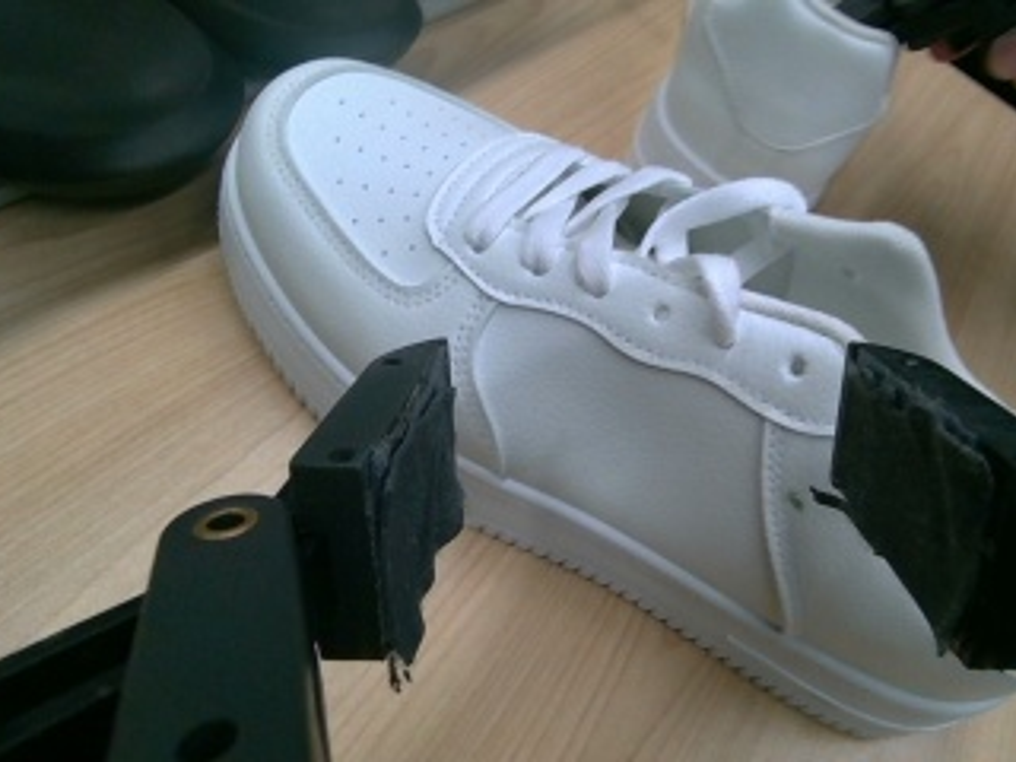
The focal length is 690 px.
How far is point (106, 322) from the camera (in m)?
0.198
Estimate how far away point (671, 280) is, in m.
0.156
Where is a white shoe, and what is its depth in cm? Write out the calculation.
Position in the image: (427, 227)
Edges: (552, 557), (765, 181)
Span in pixels = sqrt((765 - 552)**2 + (557 - 181)**2) = 432 px
Real span ~ 11.6 cm
Distance from the camera = focal length * real span / span in pixels = 690 * 11.6 / 432 = 18.5 cm
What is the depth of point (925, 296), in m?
0.167
